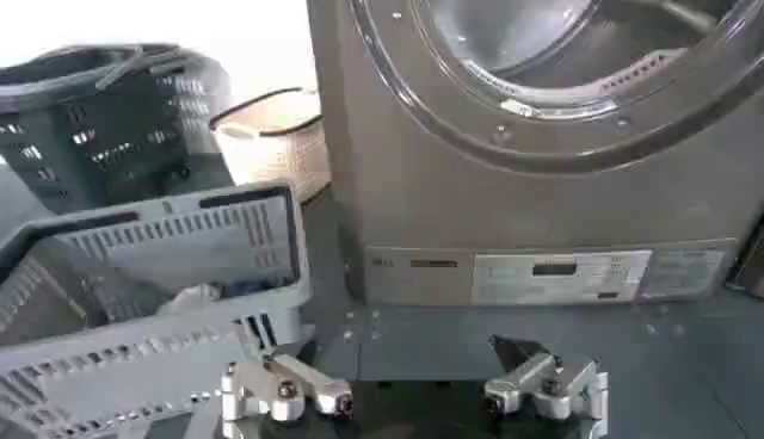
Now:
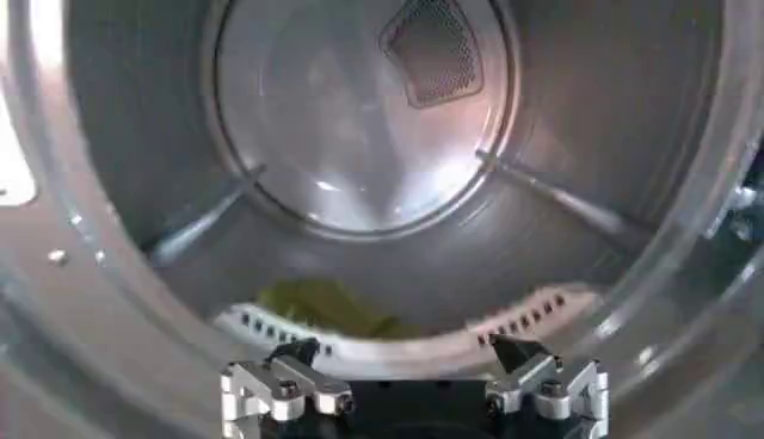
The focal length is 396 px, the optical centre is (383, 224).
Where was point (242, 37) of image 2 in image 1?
out of view
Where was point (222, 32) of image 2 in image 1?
out of view
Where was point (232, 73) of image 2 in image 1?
out of view
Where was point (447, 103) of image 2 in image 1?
out of view
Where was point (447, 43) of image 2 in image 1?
out of view
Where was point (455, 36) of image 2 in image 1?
out of view
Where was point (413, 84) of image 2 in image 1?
out of view
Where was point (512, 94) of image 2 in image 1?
out of view
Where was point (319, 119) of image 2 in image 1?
out of view
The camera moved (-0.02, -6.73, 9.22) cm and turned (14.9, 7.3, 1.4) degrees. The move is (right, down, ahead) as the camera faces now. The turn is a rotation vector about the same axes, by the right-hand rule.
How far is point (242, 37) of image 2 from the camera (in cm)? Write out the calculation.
Same point in image 1: out of view, so can't triangulate
Depth ~ 77.2 cm
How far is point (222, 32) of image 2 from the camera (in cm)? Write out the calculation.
Same point in image 1: out of view, so can't triangulate
Depth ~ 74.7 cm
